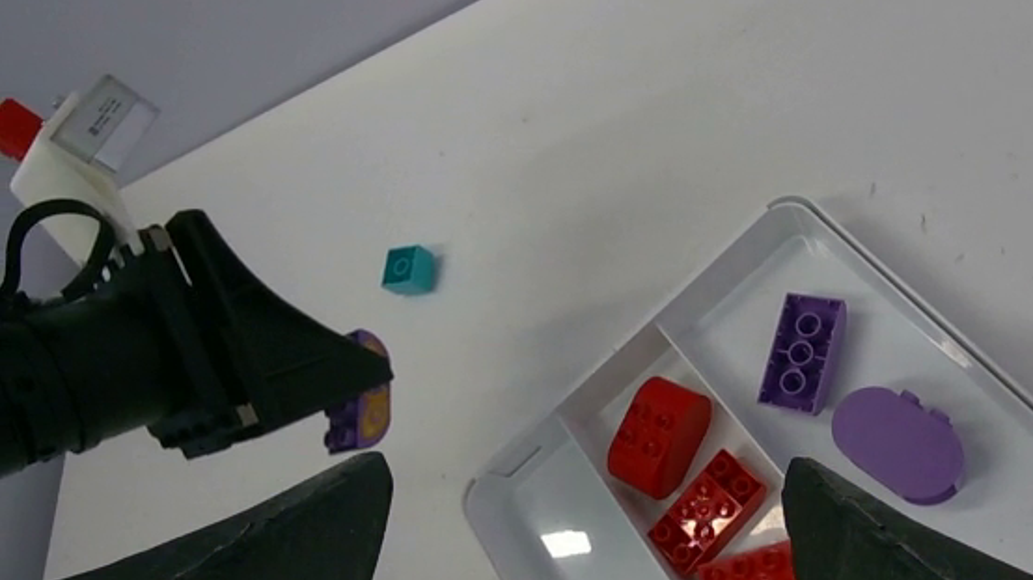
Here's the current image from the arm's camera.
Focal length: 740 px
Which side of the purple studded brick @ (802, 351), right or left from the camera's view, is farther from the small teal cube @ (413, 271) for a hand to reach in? right
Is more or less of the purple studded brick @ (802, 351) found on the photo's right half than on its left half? more
